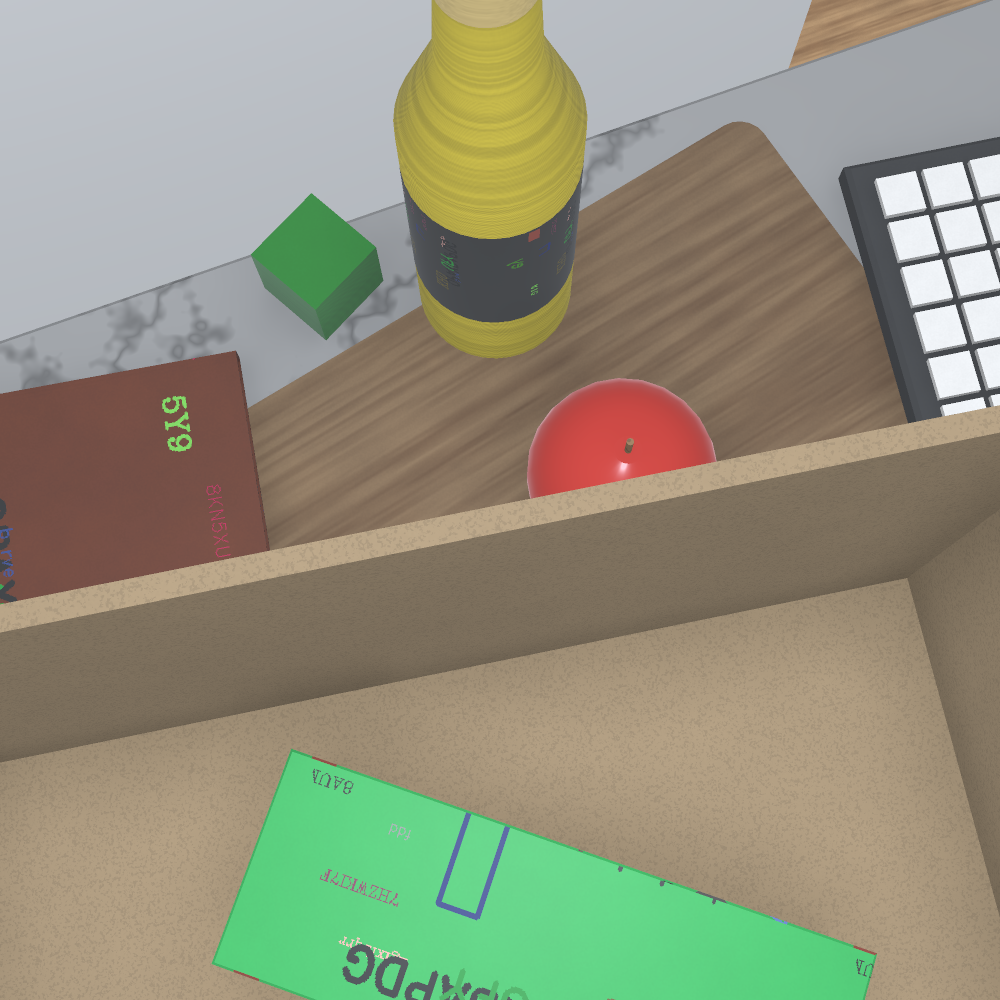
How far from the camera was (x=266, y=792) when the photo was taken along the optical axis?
550 mm

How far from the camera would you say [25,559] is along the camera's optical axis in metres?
0.565

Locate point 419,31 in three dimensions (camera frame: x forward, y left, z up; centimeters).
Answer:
(100.2, 5.3, 31.1)

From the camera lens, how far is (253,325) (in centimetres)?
59.7

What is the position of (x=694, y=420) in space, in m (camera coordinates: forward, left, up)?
(0.533, -0.069, 0.028)

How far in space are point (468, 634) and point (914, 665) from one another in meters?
0.180

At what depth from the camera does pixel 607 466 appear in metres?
0.517

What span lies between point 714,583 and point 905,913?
15.1 cm

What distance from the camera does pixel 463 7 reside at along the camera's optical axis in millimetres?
381

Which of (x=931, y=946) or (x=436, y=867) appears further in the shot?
(x=931, y=946)

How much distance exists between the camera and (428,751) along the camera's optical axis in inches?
21.77

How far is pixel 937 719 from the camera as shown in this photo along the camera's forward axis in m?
0.554

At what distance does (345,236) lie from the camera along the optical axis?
0.569m

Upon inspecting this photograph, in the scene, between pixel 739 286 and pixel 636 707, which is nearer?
pixel 636 707

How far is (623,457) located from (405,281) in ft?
0.449

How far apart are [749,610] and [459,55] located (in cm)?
24.9

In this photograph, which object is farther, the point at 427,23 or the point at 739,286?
the point at 427,23
